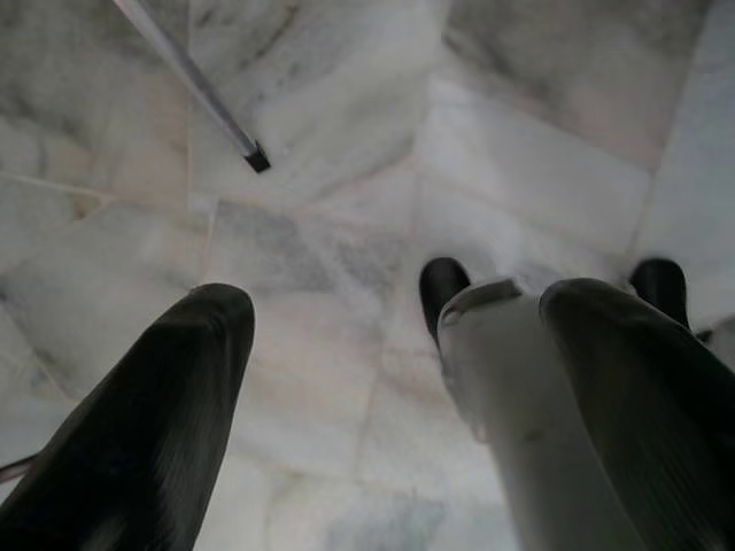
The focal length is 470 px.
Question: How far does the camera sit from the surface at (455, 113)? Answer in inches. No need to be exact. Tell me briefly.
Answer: The distance from the camera to the surface at (455, 113) is 23in.

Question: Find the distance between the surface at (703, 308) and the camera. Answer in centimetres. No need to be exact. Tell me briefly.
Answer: The depth of the surface at (703, 308) is 60cm.

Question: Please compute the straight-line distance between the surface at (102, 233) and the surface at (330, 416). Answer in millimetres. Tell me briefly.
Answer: Going straight from the surface at (102, 233) to the surface at (330, 416) covers 403mm.

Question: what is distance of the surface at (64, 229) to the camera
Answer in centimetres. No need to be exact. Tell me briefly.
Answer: The distance from the camera to the surface at (64, 229) is 65cm.

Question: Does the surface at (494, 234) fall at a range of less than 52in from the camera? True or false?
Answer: true

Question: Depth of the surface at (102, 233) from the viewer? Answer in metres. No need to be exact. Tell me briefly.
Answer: In this image, the depth of the surface at (102, 233) is roughly 0.64m.

